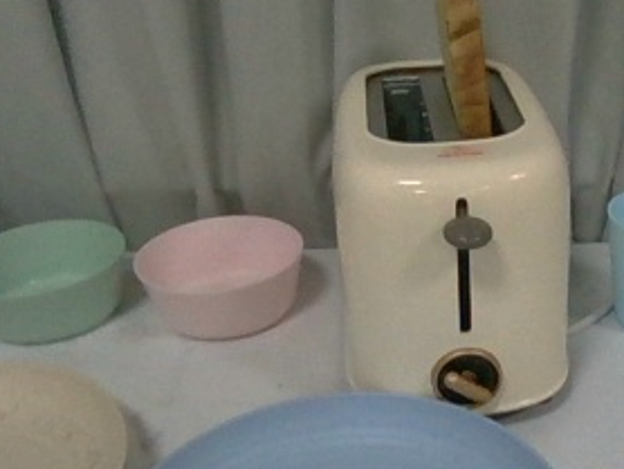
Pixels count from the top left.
I want to know how far the spot at x=225, y=95 is from the camera.
A: 17.3 inches B: 39.6 inches C: 26.2 inches D: 11.4 inches
Answer: C
distance from camera to the spot at x=86, y=46?
A: 181.4 inches B: 50.0 inches C: 26.2 inches D: 95.2 inches
Answer: C
Estimate the camera's range to the spot at x=299, y=120.
A: 6.7 inches B: 13.2 inches C: 26.0 inches D: 51.0 inches
Answer: C
